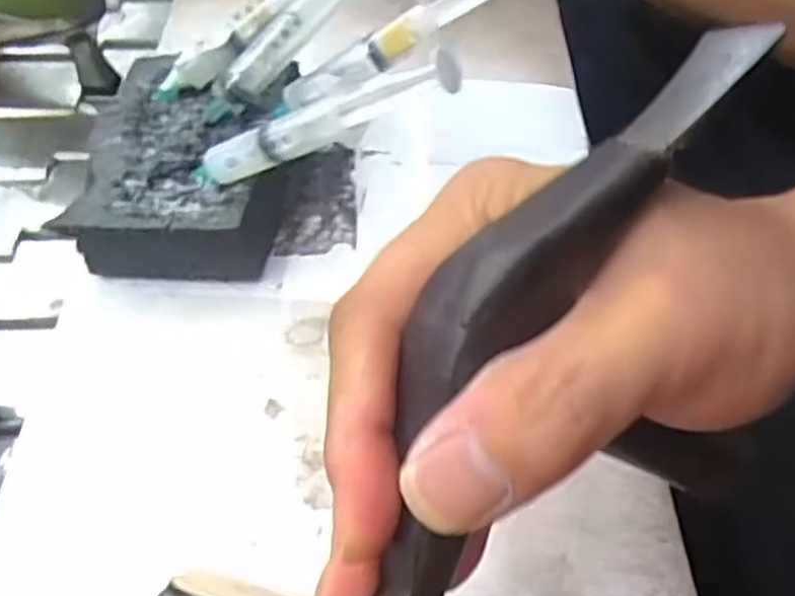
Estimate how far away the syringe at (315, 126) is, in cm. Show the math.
Edges: (199, 173), (460, 68)
True span ~ 11.1 cm
Span in pixels = sqrt((460 - 199)**2 + (173 - 68)**2) = 281 px
Focal length ~ 730 px
Distance = focal length * true span / span in pixels = 730 * 11.1 / 281 = 28.8 cm
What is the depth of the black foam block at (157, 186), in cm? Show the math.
Edges: (47, 224), (280, 223)
True span ~ 11.3 cm
Span in pixels = sqrt((280 - 47)**2 + (224 - 223)**2) = 233 px
Distance = focal length * true span / span in pixels = 730 * 11.3 / 233 = 35.4 cm
